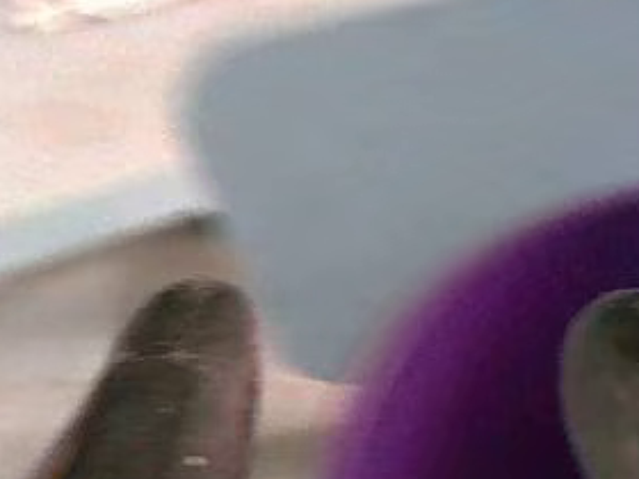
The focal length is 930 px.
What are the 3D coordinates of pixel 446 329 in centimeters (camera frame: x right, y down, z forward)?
(4.2, 3.0, 30.6)

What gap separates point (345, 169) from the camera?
0.418 meters

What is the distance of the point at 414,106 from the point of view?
15.88 inches

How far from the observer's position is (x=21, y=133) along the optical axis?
28.58 inches

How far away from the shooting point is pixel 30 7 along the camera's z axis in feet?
2.987

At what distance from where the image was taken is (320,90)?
399 millimetres

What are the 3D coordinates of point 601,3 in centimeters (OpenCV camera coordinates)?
(11.7, -9.8, 38.3)

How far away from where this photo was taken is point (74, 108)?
2.438 ft

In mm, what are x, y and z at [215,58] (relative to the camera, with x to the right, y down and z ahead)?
(-43, -76, 393)

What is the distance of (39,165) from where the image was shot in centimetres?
68.2

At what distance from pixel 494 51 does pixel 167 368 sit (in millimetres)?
338

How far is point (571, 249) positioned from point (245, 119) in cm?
15.4

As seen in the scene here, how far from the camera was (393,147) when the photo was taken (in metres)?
0.413

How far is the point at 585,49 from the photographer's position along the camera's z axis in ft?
1.287
